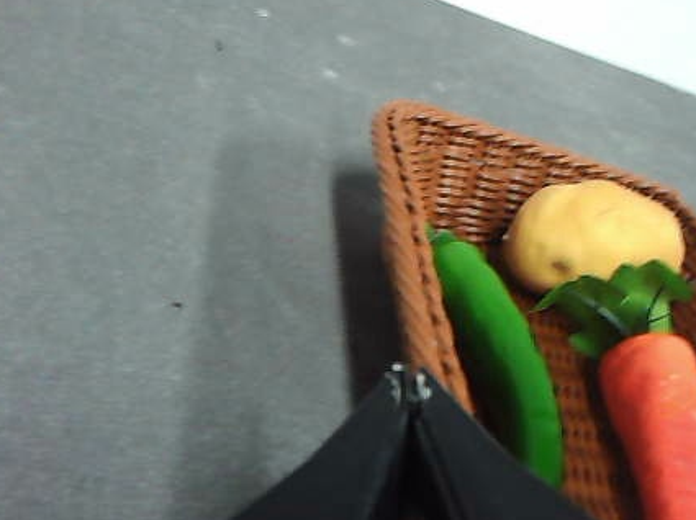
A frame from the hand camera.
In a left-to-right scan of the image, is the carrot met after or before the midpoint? After.
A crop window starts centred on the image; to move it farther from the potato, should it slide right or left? Left.
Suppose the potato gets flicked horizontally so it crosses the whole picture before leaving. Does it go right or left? Left.
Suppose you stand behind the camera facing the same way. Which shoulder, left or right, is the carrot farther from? Left.
